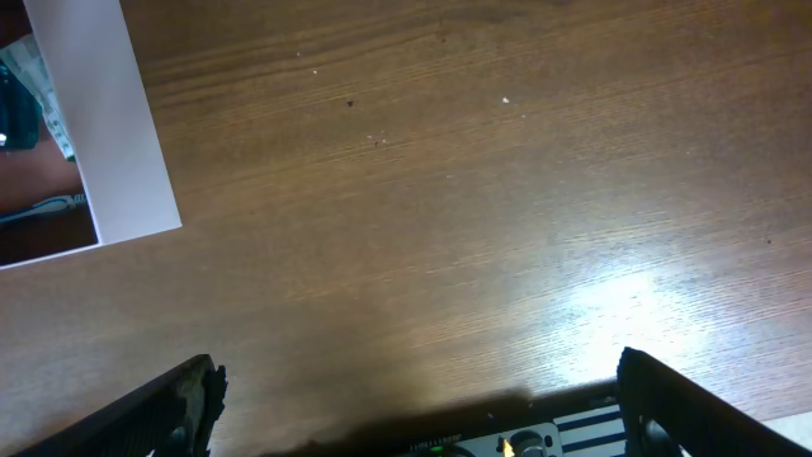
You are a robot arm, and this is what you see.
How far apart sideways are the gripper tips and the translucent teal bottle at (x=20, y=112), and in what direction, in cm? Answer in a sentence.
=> Compared with the fingertips, the translucent teal bottle at (x=20, y=112) sits off to the side by 29.0 cm left.
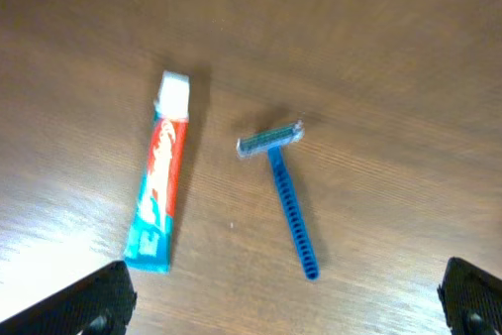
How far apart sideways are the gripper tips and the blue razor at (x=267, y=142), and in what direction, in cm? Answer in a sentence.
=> Compared with the fingertips, the blue razor at (x=267, y=142) sits off to the side by 1.5 cm left.
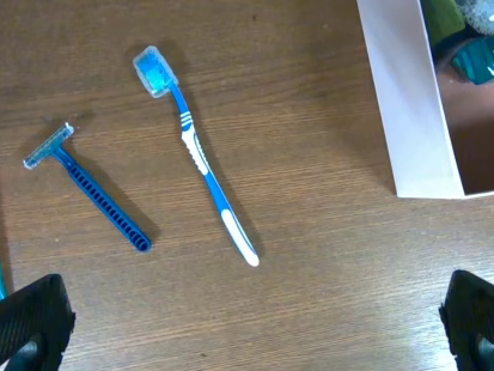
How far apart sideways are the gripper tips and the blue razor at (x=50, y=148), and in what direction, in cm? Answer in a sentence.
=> Compared with the fingertips, the blue razor at (x=50, y=148) sits off to the side by 16.1 cm left.
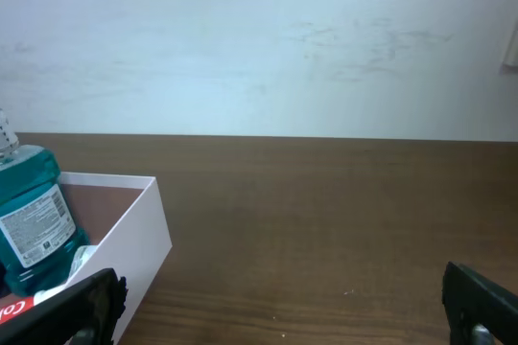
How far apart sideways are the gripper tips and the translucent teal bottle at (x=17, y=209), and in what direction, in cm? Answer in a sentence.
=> Compared with the fingertips, the translucent teal bottle at (x=17, y=209) sits off to the side by 21.4 cm left.
